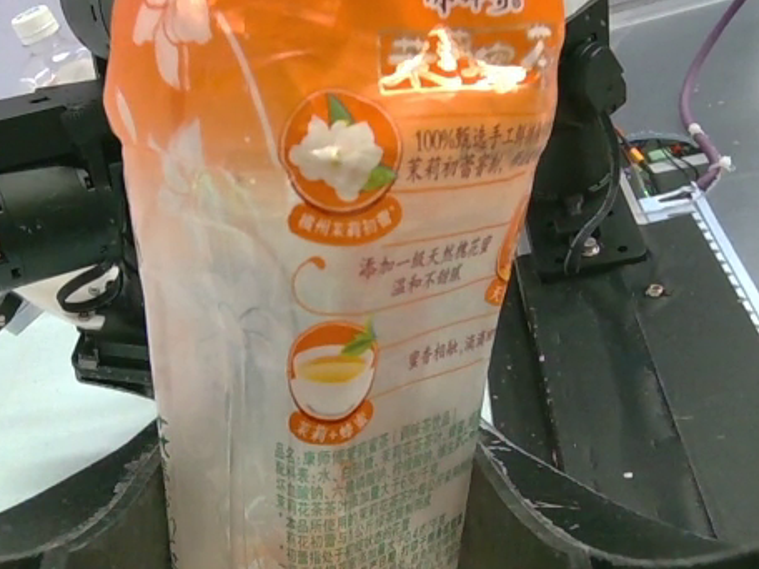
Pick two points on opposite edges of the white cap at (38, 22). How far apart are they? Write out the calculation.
Physical size ≈ 3.0 cm
Edges: (16, 34), (52, 16)
Size in the image = √((52 - 16)² + (34 - 16)²) = 40 px
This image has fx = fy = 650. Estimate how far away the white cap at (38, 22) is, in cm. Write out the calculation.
Depth = focal length × physical size / size in the image = 650 × 3.0 / 40 = 48.8 cm
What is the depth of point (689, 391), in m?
0.347
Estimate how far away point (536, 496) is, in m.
0.088
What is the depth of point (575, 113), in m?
0.410
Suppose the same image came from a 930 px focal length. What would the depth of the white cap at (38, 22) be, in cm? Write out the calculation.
Depth = focal length × physical size / size in the image = 930 × 3.0 / 40 = 69.8 cm
